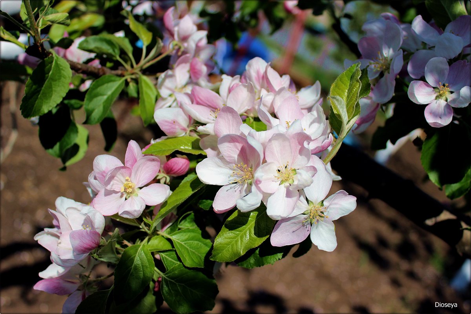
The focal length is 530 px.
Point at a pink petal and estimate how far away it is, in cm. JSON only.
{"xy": [56, 286], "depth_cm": 27.3}
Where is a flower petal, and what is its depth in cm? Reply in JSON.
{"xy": [290, 231], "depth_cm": 24.8}
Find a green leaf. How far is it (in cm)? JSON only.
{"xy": [46, 86], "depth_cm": 29.7}
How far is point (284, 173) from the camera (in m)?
0.242
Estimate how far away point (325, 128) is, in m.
0.253
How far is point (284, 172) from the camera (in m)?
0.242
